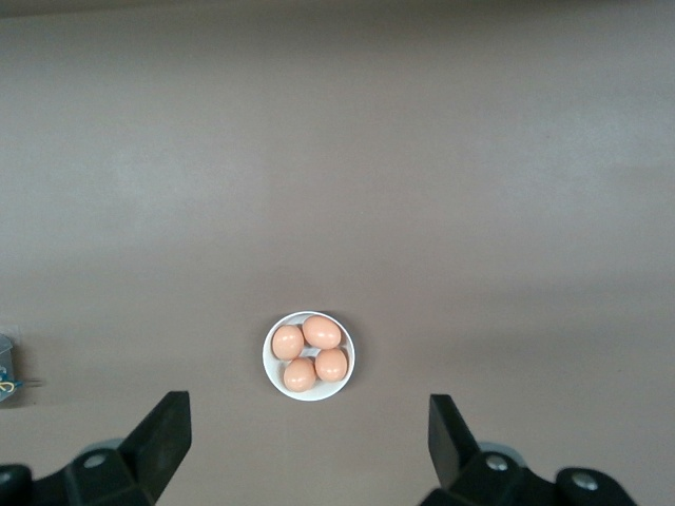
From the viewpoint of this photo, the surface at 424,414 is 57 cm away.
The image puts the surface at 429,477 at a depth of 58 cm.
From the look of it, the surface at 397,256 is 56 cm from the camera.
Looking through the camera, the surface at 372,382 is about 57 cm away.
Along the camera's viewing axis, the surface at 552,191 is 54 cm out.
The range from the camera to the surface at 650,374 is 56 cm.
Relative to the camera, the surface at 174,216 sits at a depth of 56 cm.
